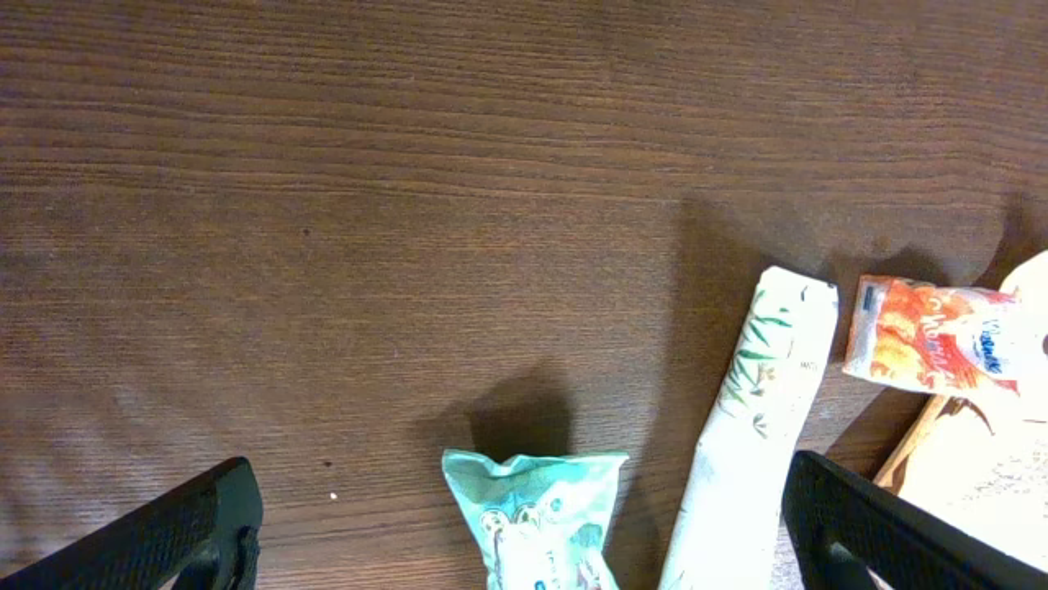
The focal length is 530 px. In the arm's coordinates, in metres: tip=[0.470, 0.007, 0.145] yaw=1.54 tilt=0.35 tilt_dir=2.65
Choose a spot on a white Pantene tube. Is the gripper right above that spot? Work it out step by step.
White Pantene tube: pixel (726, 531)
Going straight down, the gripper lands at: (469, 321)
Offset right in the image ≈ 0.119 m
Offset up in the image ≈ -0.098 m
Image right, in the arm's axes = (cos(yaw), sin(yaw)) = (cos(1.54), sin(1.54)) = (0.031, 1.000)
Image up, in the arm's axes = (-sin(yaw), cos(yaw)) = (-1.000, 0.031)
Move = offset right * image right + offset up * image up = 0.119 * (0.031, 1.000) + (-0.098) * (-1.000, 0.031) = (0.102, 0.116) m
New position = tip + move = (0.470, 0.007) + (0.102, 0.116) = (0.572, 0.123) m
Distance to move = sqrt(0.102^2 + 0.116^2) = 0.154 m
Lined up (within 0.02 m)? 0.154 >= 0.02, so no
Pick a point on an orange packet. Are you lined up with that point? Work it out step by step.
Orange packet: pixel (944, 341)
Going straight down, the gripper lands at: (469, 321)
Offset right in the image ≈ 0.227 m
Offset up in the image ≈ -0.009 m
Image right, in the arm's axes = (cos(yaw), sin(yaw)) = (cos(1.54), sin(1.54)) = (0.031, 1.000)
Image up, in the arm's axes = (-sin(yaw), cos(yaw)) = (-1.000, 0.031)
Move = offset right * image right + offset up * image up = 0.227 * (0.031, 1.000) + (-0.009) * (-1.000, 0.031) = (0.016, 0.227) m
New position = tip + move = (0.470, 0.007) + (0.016, 0.227) = (0.486, 0.234) m
Distance to move = sqrt(0.016^2 + 0.227^2) = 0.228 m
Lined up (within 0.02 m)? 0.228 >= 0.02, so no
